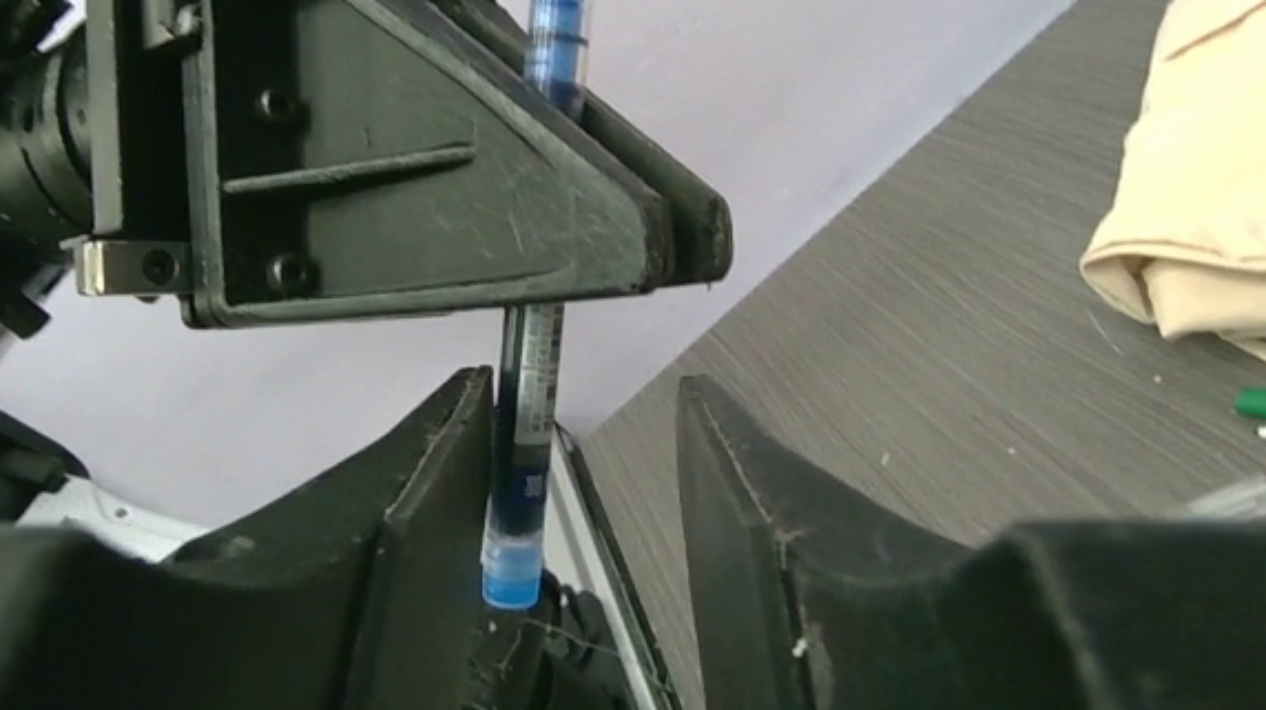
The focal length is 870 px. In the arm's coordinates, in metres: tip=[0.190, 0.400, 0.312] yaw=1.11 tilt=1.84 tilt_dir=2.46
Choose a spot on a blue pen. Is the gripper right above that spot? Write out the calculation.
Blue pen: pixel (512, 551)
Going straight down, the gripper lands at: (584, 390)
Offset right in the image ≈ -0.018 m
Offset up in the image ≈ -0.023 m
Image right, in the arm's axes = (cos(yaw), sin(yaw)) = (cos(1.11), sin(1.11)) = (0.445, 0.896)
Image up, in the arm's axes = (-sin(yaw), cos(yaw)) = (-0.896, 0.445)
Move = offset right × image right + offset up × image up = -0.018 × (0.445, 0.896) + (-0.023) × (-0.896, 0.445) = (0.013, -0.026) m
Target = tip + move = (0.190, 0.400) + (0.013, -0.026) = (0.203, 0.374) m
Distance to move = √(0.013² + (-0.026)²) = 0.029 m
Lined up (within 0.02 m)? 0.029 ≥ 0.02, so no
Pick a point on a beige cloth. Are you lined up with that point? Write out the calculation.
Beige cloth: pixel (1207, 244)
Going straight down, the gripper lands at: (584, 390)
Offset right in the image ≈ 0.157 m
Offset up in the image ≈ 0.211 m
Image right, in the arm's axes = (cos(yaw), sin(yaw)) = (cos(1.11), sin(1.11)) = (0.445, 0.896)
Image up, in the arm's axes = (-sin(yaw), cos(yaw)) = (-0.896, 0.445)
Move = offset right × image right + offset up × image up = 0.157 × (0.445, 0.896) + 0.211 × (-0.896, 0.445) = (-0.119, 0.235) m
Target = tip + move = (0.190, 0.400) + (-0.119, 0.235) = (0.071, 0.635) m
Distance to move = √((-0.119)² + 0.235²) = 0.263 m
Lined up (within 0.02 m)? 0.263 ≥ 0.02, so no
